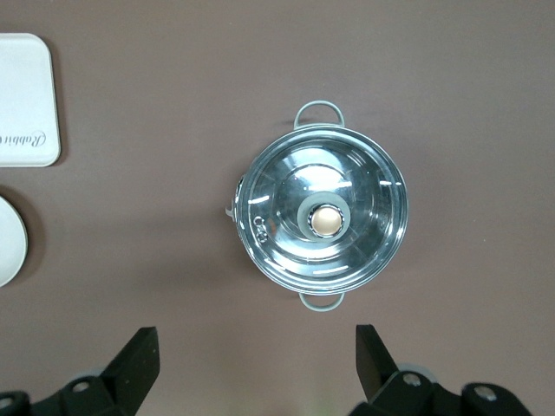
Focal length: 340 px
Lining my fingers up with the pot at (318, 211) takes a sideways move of 6.2 cm right.
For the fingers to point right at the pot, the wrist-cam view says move up.
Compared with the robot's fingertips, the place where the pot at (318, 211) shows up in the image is higher.
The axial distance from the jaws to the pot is 26.2 cm.
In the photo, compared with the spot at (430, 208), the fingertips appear lower.
